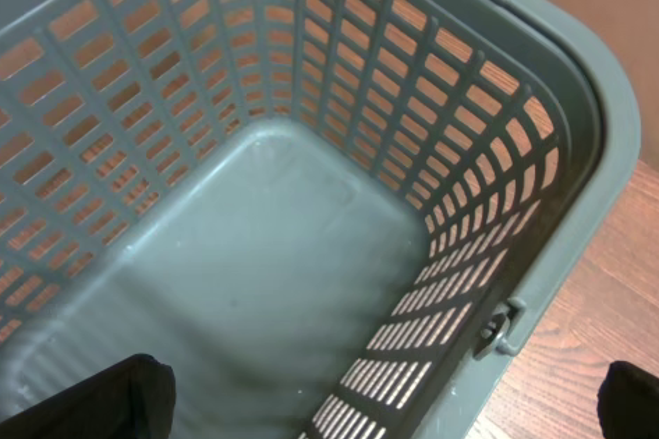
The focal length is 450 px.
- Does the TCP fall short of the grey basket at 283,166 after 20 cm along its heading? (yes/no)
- Yes.
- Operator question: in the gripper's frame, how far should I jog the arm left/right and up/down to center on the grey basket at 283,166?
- You'd move 10.1 cm to the left and 8.2 cm down.
